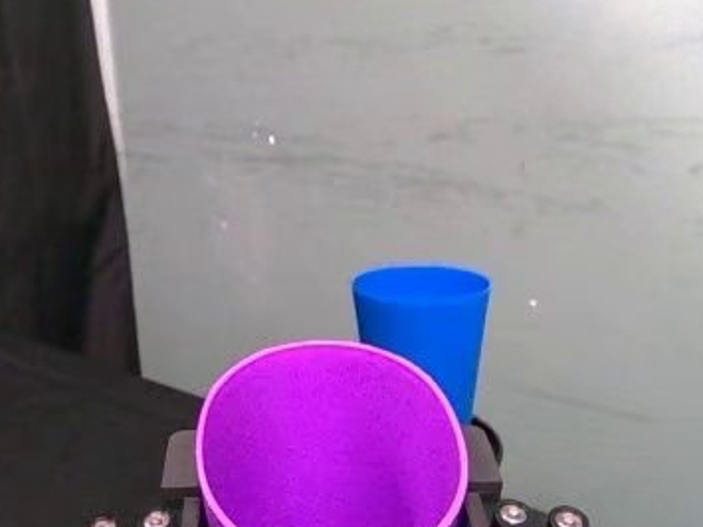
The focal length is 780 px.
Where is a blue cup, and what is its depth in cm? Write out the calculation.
Location: (424, 333)
Opposite edges: (358, 329), (481, 347)
Apparent size = √((481 − 358)² + (347 − 329)²) = 124 px
Real size ≈ 5.4 cm
Distance = focal length × real size ÷ apparent size = 780 × 5.4 ÷ 124 = 34.0 cm
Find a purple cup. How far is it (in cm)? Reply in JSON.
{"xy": [331, 476], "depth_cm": 17.4}
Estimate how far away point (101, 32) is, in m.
1.093
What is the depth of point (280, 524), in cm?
17.6
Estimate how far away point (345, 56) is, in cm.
83.7
